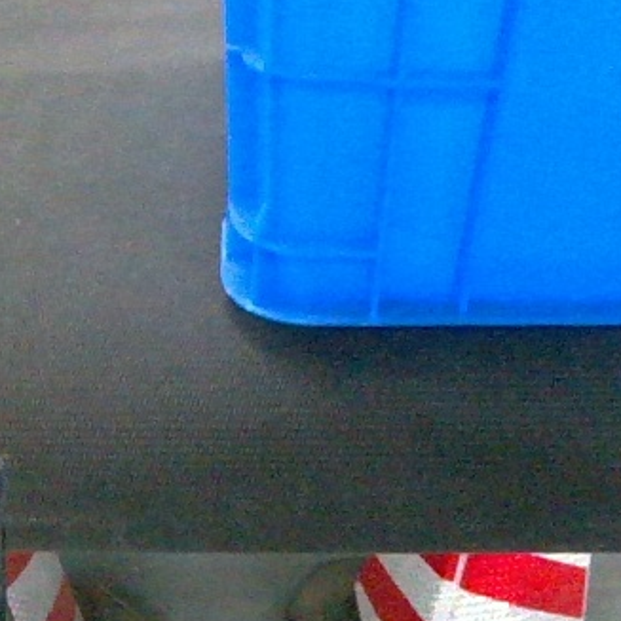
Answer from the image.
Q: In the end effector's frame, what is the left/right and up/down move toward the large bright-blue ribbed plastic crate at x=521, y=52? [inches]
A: right 2.4 / up 0.8
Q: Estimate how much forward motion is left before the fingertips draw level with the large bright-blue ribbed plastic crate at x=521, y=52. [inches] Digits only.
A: 5.0
